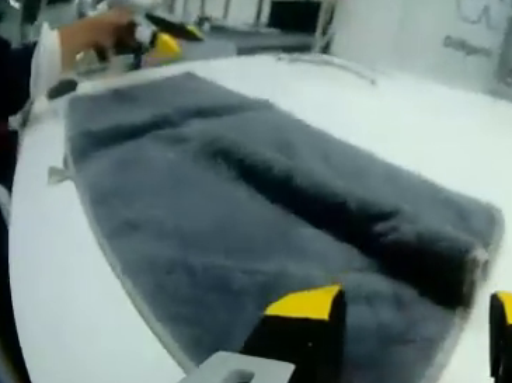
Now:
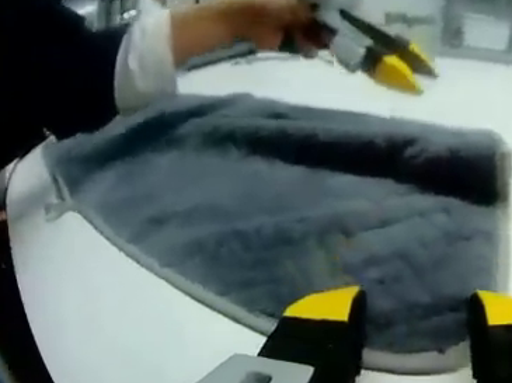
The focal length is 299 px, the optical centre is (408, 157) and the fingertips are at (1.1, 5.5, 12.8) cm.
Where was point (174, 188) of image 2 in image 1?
[159, 193]
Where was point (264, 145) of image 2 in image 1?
[249, 173]
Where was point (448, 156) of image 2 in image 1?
[415, 244]
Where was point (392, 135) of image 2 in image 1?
[367, 202]
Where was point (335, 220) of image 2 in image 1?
[278, 282]
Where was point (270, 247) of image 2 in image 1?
[212, 291]
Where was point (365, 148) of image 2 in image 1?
[336, 208]
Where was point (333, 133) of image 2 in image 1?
[311, 182]
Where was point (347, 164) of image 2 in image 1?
[318, 218]
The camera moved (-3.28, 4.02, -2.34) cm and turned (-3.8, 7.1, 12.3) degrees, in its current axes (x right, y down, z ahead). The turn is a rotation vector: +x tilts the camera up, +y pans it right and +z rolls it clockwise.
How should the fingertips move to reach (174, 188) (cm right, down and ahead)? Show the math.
Same point in image 1: (159, 193)
Lens distortion: too large to triangulate
Estimated depth ~ 17.8 cm
Right of the camera ~ -18.1 cm
Down from the camera ~ 2.4 cm
Offset = (right, down, depth) - fingertips = (-18.1, 2.4, 17.8) - (1.1, 5.5, 12.8) = (-19.2, -3.1, 5.0) cm
Between the fingers? no
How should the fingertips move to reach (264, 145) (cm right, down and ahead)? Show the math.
Same point in image 1: (249, 173)
Lens distortion: too large to triangulate
Estimated depth ~ 23.1 cm
Right of the camera ~ -12.1 cm
Down from the camera ~ -1.1 cm
Offset = (right, down, depth) - fingertips = (-12.1, -1.1, 23.1) - (1.1, 5.5, 12.8) = (-13.2, -6.6, 10.3) cm
Between the fingers? no
